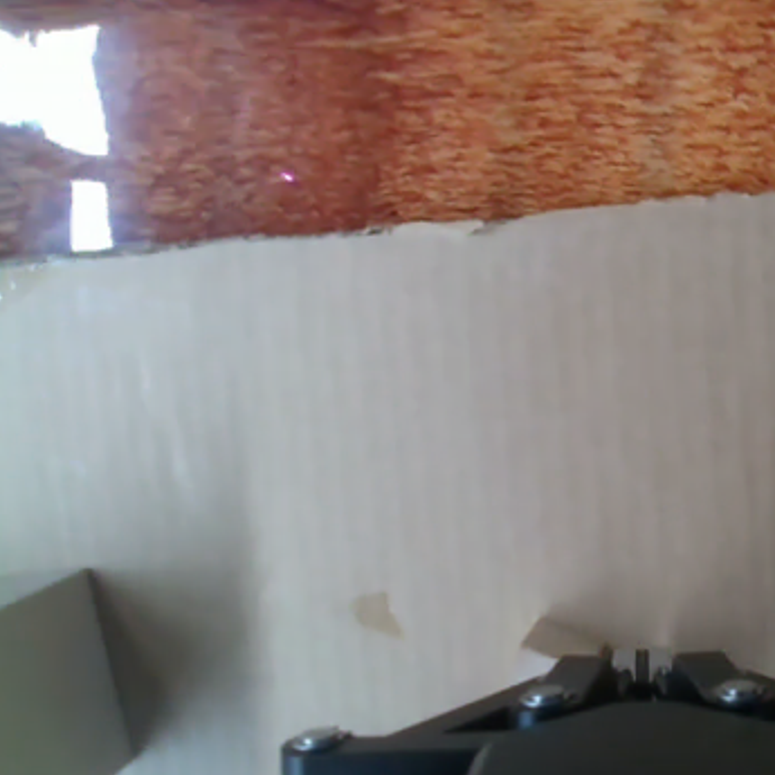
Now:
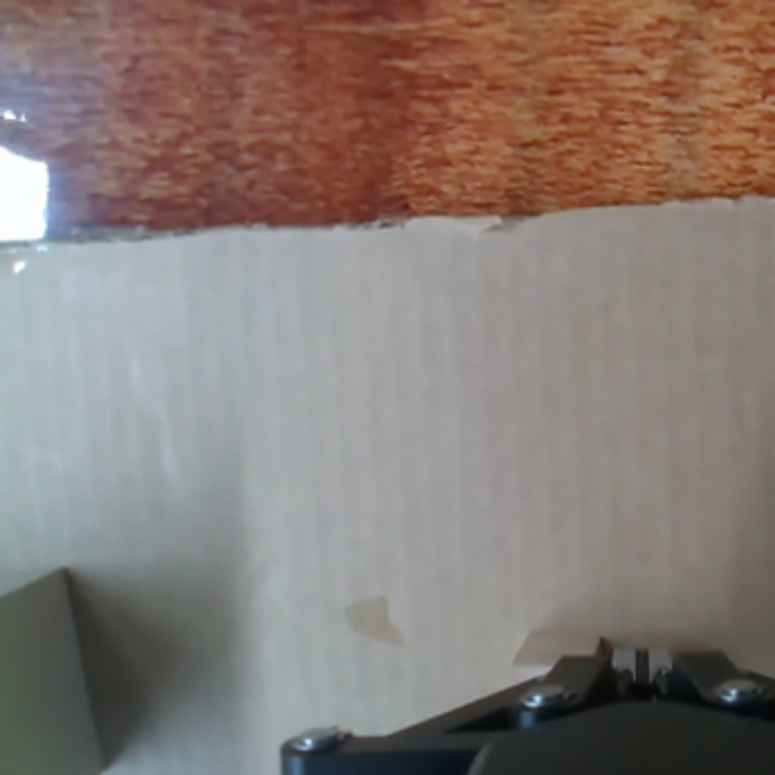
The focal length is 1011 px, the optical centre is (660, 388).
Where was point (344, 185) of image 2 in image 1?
[336, 195]
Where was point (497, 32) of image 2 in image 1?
[476, 42]
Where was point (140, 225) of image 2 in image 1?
[147, 239]
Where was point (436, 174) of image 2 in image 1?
[422, 181]
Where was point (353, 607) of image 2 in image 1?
[357, 602]
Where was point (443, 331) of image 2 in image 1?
[433, 333]
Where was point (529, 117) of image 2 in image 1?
[508, 123]
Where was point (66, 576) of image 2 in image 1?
[90, 576]
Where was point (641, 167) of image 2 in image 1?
[617, 167]
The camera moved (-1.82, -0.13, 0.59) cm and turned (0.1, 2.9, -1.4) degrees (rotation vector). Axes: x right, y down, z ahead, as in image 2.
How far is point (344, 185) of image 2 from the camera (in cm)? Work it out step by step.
Match in image 1: (336, 195)
Lens distortion: small
Without the rotation = (336, 195) rotated by (-0.1, -2.9, 1.4) degrees = (284, 185)
Shift in x = 284 - 344 = -60 px
Pixels from centre = 284 - 660 = -376 px
Depth = (focal length * move right - pixels from centre * move ahead) / shift = (1011 * (-1.82) - (-376) * 0.59) / (-60) = (-1840.02 - (-221.84)) / (-60) = -1618.18 / (-60) = 27.0 cm
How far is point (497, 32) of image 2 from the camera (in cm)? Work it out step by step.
Match in image 1: (476, 42)
Lens distortion: small
Without the rotation = (476, 42) rotated by (-0.1, -2.9, 1.4) degrees = (431, 35)
Shift in x = 431 - 497 = -66 px
Pixels from centre = 431 - 660 = -229 px
Depth = (focal length * move right - pixels from centre * move ahead) / shift = (1011 * (-1.82) - (-229) * 0.59) / (-66) = (-1840.02 - (-135.11)) / (-66) = -1704.91 / (-66) = 25.8 cm
